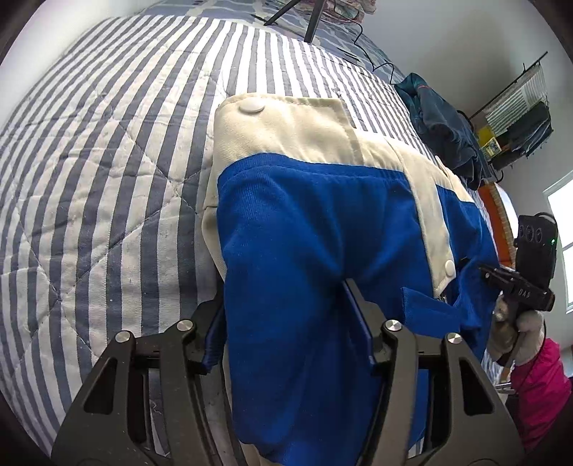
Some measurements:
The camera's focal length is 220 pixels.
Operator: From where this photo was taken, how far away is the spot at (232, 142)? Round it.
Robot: Maybe 11 cm.
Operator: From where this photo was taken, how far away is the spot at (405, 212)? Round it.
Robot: Maybe 14 cm.
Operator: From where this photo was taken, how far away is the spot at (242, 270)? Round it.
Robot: Maybe 9 cm.
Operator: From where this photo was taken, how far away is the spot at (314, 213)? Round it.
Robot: Maybe 11 cm.
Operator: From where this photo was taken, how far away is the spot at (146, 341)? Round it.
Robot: Maybe 7 cm.
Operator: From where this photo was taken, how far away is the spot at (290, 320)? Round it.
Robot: Maybe 9 cm.
